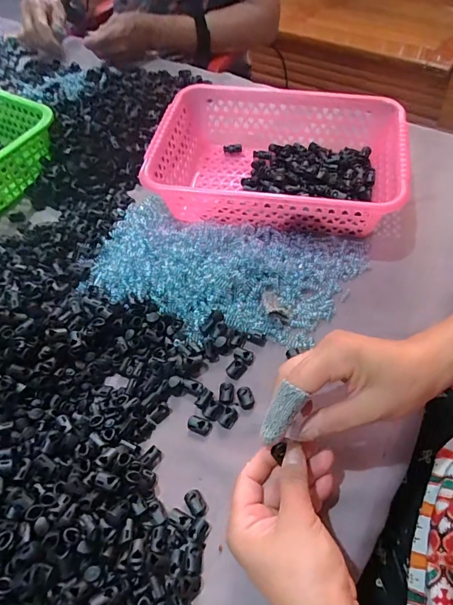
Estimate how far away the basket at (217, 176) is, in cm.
51.4
